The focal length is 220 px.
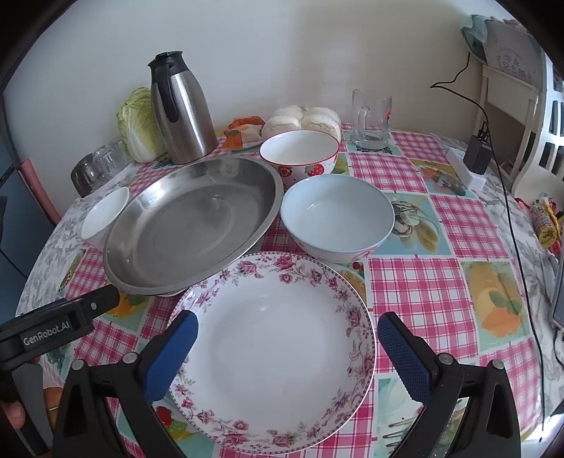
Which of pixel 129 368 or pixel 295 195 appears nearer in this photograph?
pixel 129 368

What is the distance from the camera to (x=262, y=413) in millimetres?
136

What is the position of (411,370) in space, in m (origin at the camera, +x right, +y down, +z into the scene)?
(0.051, 0.049, 0.066)

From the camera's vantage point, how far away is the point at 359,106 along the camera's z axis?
1.070 feet

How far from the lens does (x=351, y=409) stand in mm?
115

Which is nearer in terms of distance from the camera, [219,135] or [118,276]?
[118,276]

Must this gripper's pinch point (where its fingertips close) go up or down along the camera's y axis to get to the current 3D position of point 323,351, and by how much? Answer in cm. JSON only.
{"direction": "down", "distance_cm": 5.0}

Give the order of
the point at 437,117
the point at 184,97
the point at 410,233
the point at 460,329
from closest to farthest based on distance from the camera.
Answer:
the point at 460,329 < the point at 410,233 < the point at 184,97 < the point at 437,117

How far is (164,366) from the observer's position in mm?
68

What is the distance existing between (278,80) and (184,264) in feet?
1.700

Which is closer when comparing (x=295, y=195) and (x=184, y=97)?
(x=295, y=195)

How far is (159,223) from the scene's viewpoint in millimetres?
254

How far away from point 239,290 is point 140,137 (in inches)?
19.10

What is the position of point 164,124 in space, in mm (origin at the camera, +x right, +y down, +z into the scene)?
(-263, -269, 360)

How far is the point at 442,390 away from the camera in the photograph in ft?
0.147

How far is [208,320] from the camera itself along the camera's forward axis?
19.3 centimetres

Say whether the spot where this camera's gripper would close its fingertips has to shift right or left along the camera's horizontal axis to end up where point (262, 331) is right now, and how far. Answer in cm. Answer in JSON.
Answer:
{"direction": "left", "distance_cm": 2.2}

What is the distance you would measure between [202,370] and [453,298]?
26.2cm

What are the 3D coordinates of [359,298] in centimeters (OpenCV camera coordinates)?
(6.0, 4.1, 16.7)

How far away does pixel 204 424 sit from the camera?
11.6 centimetres

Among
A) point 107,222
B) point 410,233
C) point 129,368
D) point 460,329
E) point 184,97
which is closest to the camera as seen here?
point 129,368

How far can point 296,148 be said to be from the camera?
32.9 centimetres

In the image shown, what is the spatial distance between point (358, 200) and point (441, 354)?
0.198 metres

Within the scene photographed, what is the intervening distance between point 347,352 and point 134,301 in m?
0.249

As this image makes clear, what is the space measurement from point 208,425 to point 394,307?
0.645ft

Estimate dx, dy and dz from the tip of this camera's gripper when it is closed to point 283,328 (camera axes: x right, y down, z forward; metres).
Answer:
(-0.003, 0.035, 0.055)

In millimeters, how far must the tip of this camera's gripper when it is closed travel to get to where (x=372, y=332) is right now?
73
